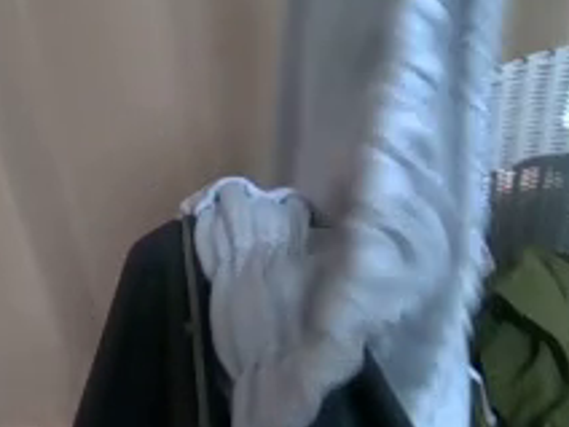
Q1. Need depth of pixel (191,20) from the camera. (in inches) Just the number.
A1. 37.9

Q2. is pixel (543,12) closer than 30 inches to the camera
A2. no

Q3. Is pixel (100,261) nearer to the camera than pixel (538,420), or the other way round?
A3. pixel (538,420)

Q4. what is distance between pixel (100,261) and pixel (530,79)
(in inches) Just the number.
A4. 21.1

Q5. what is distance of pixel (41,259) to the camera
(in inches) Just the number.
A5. 37.9

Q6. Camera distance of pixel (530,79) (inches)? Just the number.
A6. 41.4

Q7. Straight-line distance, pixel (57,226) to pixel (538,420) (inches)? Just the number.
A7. 21.0

